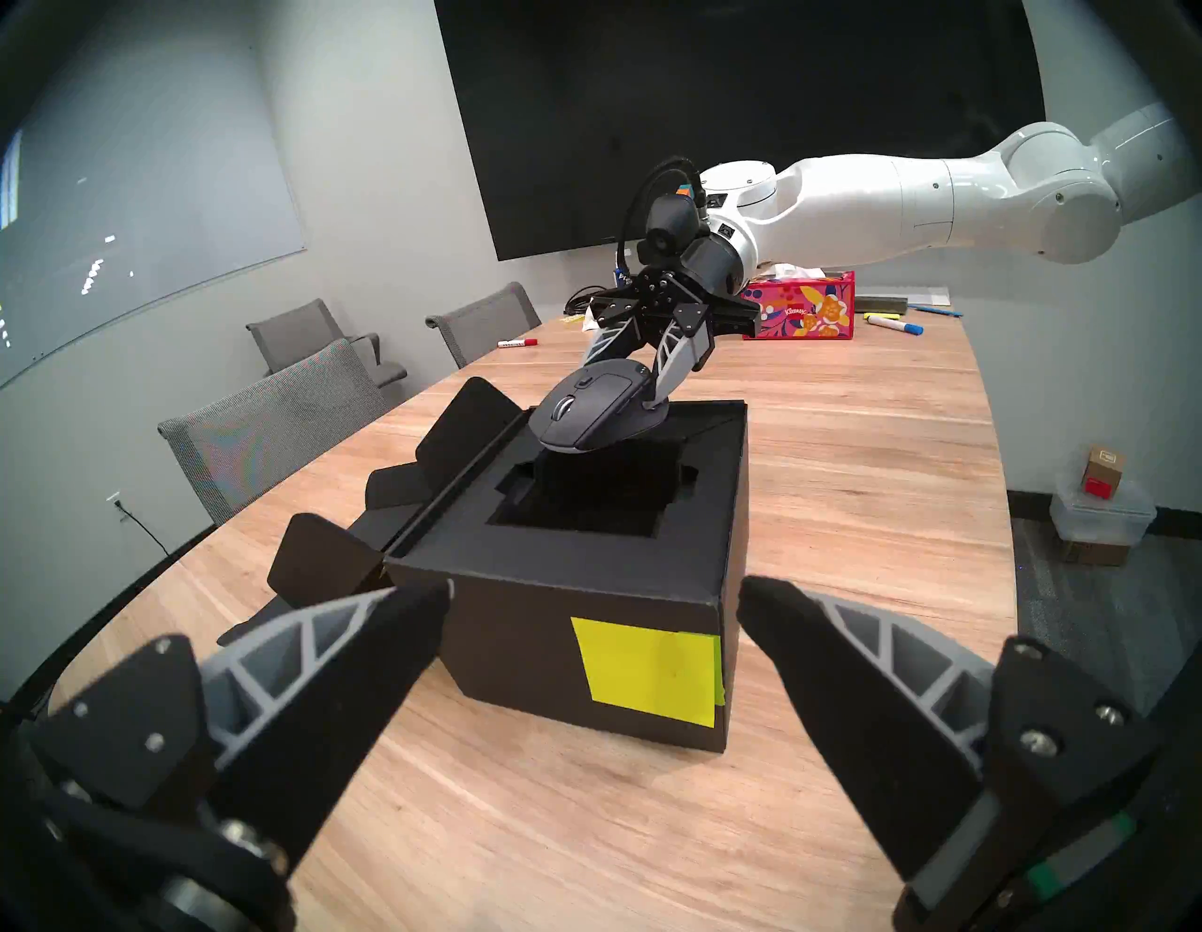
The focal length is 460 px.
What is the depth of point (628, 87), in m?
1.130
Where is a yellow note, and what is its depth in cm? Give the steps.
Pixel: (651, 670)
Edge pixels: (583, 665), (721, 682)
Span in the image = √((721 - 583)² + (682 - 665)²) = 139 px
Real span ≈ 8.0 cm
Distance from the camera = focal length · real span / span in the image = 460 · 8.0 / 139 = 26.5 cm
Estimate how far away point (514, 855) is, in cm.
25.0
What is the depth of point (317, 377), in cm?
95.3
